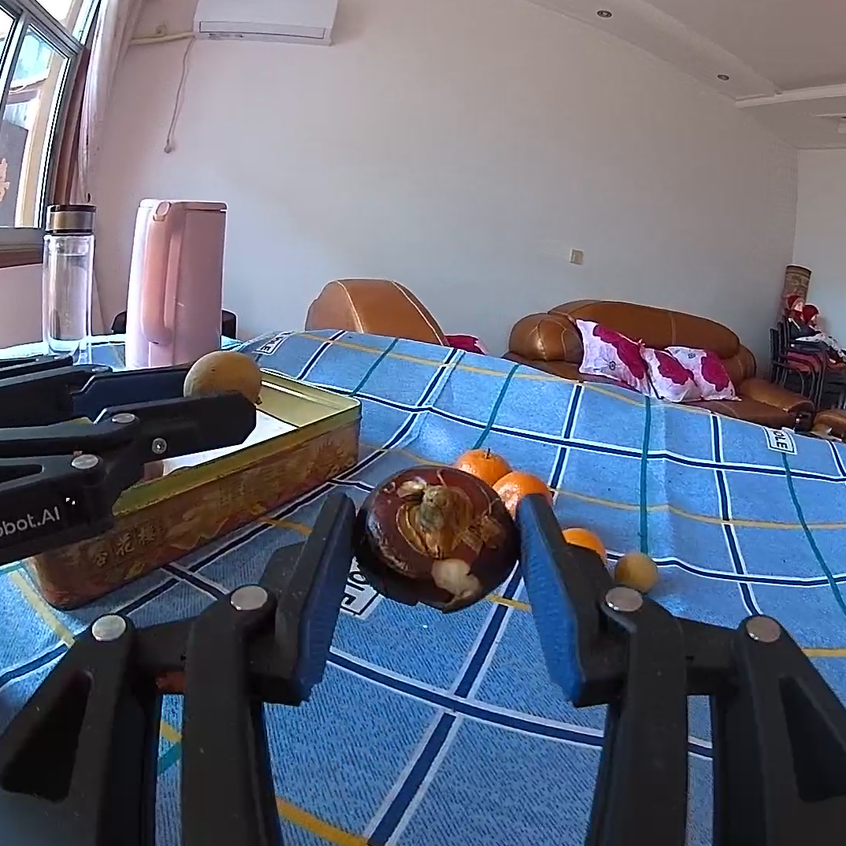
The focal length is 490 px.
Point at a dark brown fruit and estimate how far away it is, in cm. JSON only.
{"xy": [436, 540], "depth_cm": 10.5}
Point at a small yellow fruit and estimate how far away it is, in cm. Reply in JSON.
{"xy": [222, 369], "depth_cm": 15.7}
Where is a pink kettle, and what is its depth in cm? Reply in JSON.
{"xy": [179, 238], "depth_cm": 48.9}
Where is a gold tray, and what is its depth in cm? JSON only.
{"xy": [301, 444], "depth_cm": 32.2}
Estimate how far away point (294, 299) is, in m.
2.589
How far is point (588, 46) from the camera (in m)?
2.596
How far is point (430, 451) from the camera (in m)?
0.435
